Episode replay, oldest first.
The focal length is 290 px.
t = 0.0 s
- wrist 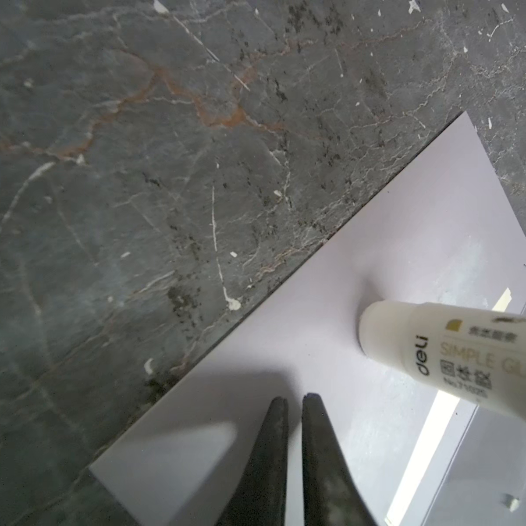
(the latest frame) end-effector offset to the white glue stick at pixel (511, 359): 0.05 m to the right / 0.03 m up / 0.01 m back
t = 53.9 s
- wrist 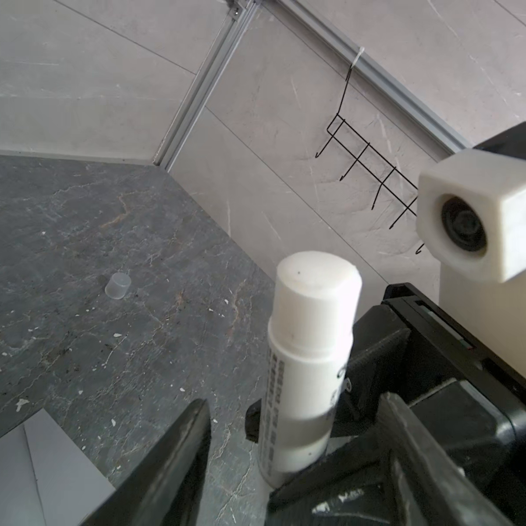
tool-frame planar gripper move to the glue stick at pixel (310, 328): 0.00 m to the right / 0.04 m up
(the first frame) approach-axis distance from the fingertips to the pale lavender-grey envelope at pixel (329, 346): 0.02 m
